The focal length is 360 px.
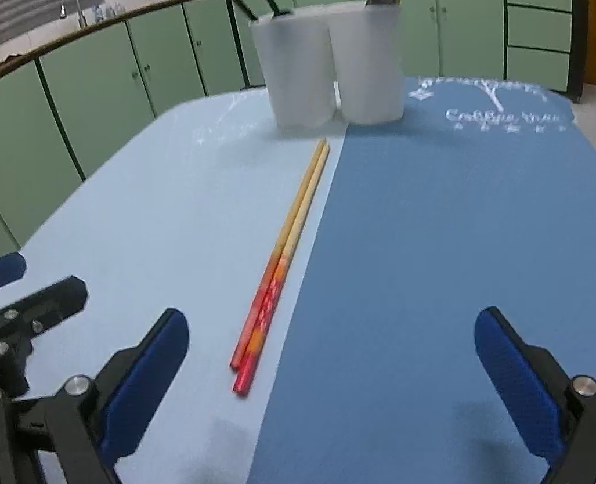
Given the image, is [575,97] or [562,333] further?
[575,97]

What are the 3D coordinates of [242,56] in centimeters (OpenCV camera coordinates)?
(-40.2, -124.2, 215.3)

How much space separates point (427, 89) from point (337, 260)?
0.307 meters

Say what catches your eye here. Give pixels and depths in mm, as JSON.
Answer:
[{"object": "dark blue mat", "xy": [477, 241], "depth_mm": 195}, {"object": "white utensil holder", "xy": [329, 64], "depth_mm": 325}]

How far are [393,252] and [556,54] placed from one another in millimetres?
1943

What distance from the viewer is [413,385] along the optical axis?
0.141 metres

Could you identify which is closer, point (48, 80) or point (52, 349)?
point (52, 349)

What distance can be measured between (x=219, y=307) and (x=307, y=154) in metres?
0.176

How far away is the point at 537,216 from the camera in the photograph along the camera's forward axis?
19.7 centimetres

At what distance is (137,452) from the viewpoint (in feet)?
0.445

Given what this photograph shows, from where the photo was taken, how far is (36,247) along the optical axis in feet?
0.986

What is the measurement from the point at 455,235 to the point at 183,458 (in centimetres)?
19.4

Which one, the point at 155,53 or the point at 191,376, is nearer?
the point at 191,376

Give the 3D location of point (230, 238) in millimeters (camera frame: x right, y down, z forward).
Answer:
(-47, -2, 246)

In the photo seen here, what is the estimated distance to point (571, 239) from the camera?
0.176 m

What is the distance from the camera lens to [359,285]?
0.192 metres

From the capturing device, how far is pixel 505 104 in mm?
334

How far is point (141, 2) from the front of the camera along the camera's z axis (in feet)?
6.088
